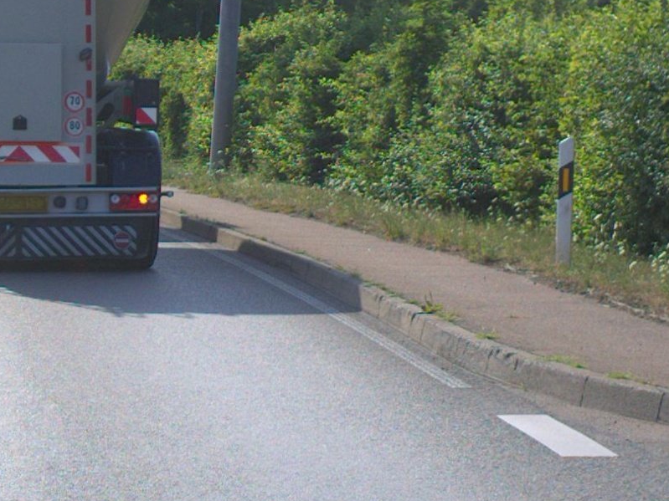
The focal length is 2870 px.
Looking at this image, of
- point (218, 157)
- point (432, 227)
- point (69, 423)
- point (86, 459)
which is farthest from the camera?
point (218, 157)

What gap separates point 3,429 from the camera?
525 inches

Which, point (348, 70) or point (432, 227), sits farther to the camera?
point (348, 70)

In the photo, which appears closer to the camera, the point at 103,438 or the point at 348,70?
the point at 103,438

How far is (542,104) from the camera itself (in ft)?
96.8

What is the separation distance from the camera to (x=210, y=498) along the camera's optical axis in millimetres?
11274

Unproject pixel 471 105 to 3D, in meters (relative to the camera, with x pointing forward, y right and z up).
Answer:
(32.77, 1.57, 1.64)

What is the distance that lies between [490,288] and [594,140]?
3911mm

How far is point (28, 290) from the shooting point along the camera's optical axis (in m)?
22.8

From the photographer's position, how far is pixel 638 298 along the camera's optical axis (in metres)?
20.0

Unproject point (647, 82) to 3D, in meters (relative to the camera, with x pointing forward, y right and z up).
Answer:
(23.70, 2.57, 1.38)

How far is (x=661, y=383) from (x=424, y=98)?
19.9 meters

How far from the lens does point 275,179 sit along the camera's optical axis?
3945 cm

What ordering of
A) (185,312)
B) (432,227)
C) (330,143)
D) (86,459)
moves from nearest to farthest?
(86,459)
(185,312)
(432,227)
(330,143)

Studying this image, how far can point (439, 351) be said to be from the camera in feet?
58.5

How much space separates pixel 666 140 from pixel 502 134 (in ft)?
22.2

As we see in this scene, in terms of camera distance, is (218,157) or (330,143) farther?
(218,157)

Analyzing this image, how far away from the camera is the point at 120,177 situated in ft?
80.1

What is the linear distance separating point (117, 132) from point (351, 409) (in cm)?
1244

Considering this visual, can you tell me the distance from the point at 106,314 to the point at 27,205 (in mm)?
4361

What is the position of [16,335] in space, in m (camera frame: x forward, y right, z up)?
(18.49, -2.05, -0.55)

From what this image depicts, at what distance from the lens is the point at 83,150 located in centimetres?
2430

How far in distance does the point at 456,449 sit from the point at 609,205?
11.9m
